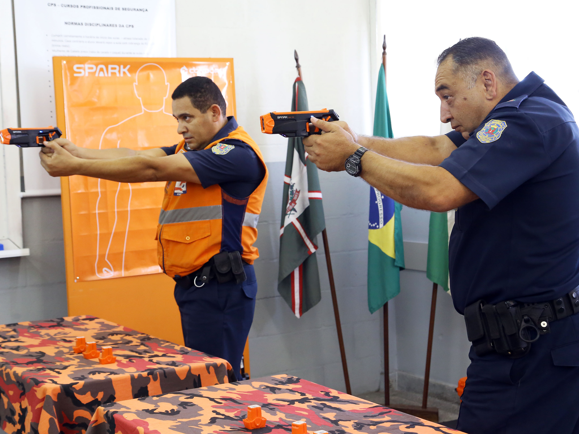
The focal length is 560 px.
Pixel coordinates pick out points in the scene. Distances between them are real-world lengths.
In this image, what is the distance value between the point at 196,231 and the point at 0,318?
3.97 feet

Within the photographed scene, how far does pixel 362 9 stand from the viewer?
3.42 meters

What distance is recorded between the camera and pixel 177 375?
1.40 meters

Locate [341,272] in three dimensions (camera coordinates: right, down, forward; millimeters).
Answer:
(313, 339, 3419)

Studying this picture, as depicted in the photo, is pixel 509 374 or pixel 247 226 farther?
pixel 247 226

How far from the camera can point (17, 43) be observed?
2.48 metres

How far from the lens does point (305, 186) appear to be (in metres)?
3.04

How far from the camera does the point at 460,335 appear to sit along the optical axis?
308cm

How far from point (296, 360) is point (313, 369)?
0.13 metres

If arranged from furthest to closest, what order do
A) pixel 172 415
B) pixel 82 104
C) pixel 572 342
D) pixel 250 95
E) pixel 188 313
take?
pixel 250 95, pixel 82 104, pixel 188 313, pixel 572 342, pixel 172 415

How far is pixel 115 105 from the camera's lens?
2547mm

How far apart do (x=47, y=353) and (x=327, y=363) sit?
2.09 m

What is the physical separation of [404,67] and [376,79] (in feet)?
0.71

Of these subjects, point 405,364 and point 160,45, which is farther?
point 405,364

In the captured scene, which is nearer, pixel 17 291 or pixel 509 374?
pixel 509 374

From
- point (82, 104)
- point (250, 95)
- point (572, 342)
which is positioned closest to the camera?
point (572, 342)

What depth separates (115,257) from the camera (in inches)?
100.0

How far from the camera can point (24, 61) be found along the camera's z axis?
249cm

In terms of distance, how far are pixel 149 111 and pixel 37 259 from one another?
861 mm

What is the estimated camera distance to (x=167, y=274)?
84.4 inches

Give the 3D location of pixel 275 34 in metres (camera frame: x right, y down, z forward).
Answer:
(-0.08, -1.02, 3.14)

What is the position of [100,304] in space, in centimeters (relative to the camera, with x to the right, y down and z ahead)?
(-84, 39, 250)

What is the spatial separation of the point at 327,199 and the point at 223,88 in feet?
3.10
